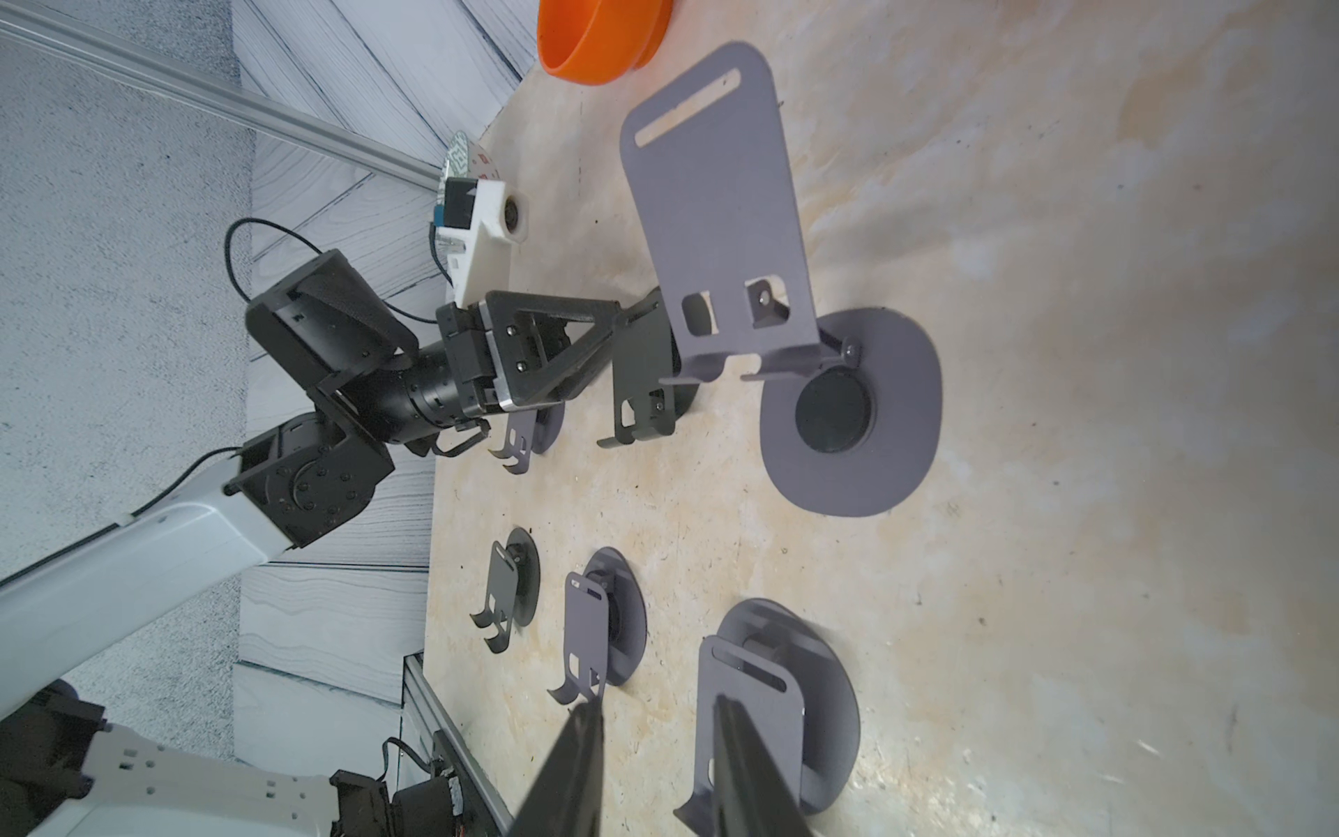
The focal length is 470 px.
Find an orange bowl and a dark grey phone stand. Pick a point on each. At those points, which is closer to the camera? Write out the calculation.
Orange bowl: pixel (597, 36), depth ≈ 28.1 cm
Dark grey phone stand: pixel (853, 390), depth ≈ 19.4 cm
Compare the depths: 19.4 < 28.1
Closer: dark grey phone stand
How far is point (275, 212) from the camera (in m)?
0.629
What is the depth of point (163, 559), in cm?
27.5
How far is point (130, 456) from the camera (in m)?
0.550
